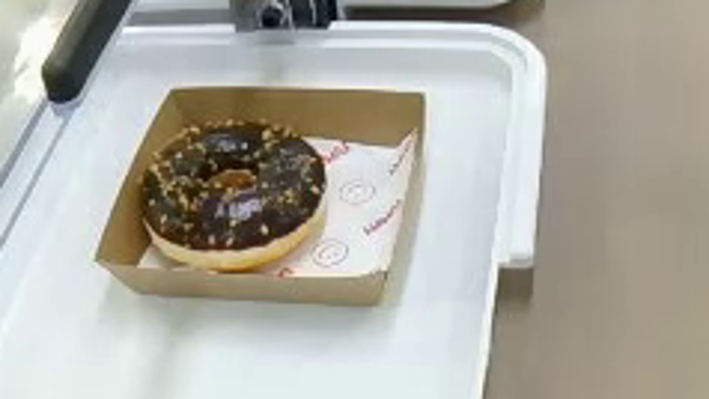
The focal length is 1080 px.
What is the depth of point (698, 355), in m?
0.458
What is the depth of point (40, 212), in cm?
57.3
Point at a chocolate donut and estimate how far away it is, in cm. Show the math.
Pixel: (230, 189)
Edge pixels: (144, 195), (323, 195)
Apparent size = 323 - 144 = 179 px
True size: about 8.8 cm
Depth = focal length * true size / apparent size = 1080 * 8.8 / 179 = 53.1 cm
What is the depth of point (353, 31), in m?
0.608
